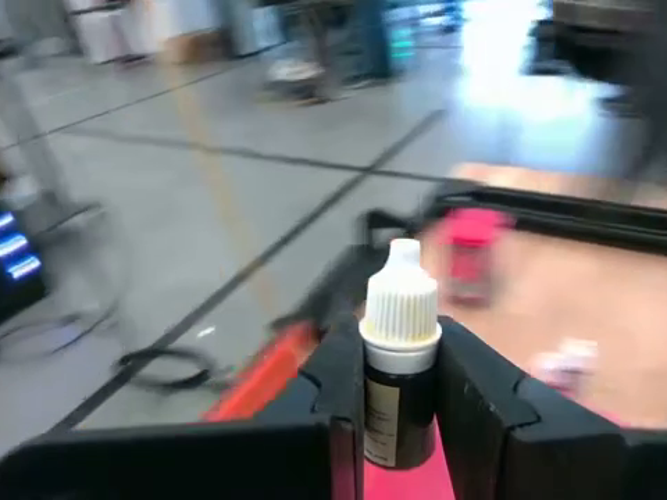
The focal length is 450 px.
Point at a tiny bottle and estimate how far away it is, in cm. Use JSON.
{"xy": [400, 331], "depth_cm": 9.0}
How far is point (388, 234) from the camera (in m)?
0.561
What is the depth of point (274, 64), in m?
4.592
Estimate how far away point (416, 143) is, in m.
3.007
